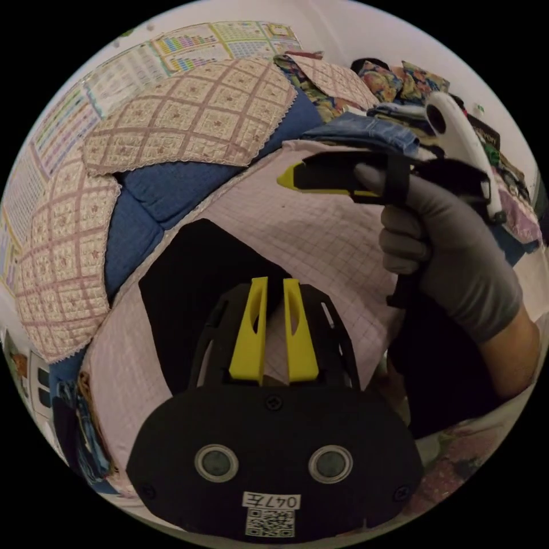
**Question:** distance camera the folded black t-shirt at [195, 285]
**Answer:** About 395 millimeters.

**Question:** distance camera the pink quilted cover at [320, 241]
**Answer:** About 373 millimeters.

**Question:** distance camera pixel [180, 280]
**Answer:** About 423 millimeters.

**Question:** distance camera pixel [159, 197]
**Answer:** About 583 millimeters.

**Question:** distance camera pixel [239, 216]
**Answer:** About 527 millimeters.

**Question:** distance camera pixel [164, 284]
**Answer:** About 441 millimeters.

